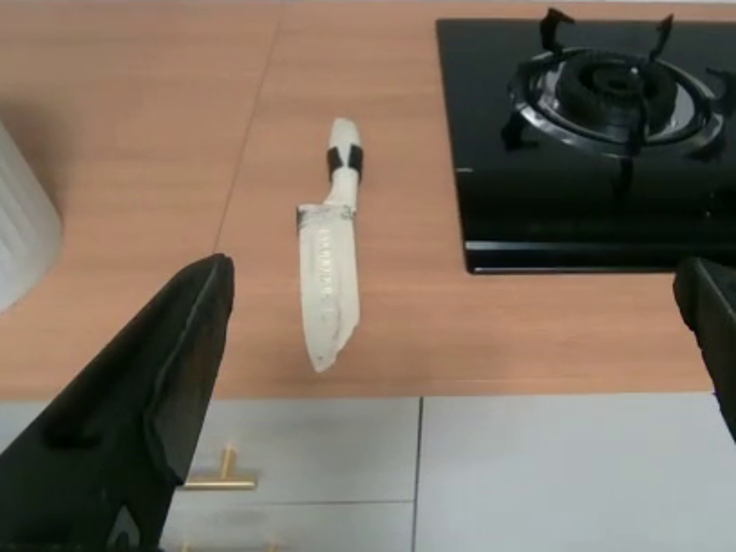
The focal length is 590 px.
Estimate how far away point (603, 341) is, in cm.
42.2
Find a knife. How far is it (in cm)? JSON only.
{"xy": [331, 306], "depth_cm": 41.3}
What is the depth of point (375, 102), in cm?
59.1
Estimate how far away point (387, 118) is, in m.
0.573
